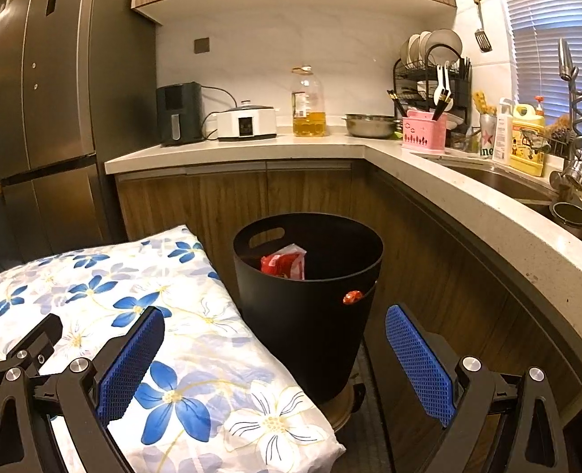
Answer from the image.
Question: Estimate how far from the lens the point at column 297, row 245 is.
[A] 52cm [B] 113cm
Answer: A

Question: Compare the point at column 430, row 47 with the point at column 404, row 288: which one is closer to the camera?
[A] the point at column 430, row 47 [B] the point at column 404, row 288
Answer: B

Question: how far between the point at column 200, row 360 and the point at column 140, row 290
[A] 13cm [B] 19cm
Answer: B

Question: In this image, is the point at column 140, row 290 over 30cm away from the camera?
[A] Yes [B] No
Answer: A

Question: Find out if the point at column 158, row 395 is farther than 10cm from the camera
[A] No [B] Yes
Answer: B

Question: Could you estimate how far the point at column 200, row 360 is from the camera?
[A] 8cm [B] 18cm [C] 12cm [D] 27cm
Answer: D

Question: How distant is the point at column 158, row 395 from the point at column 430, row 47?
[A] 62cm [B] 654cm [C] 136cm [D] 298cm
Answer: C

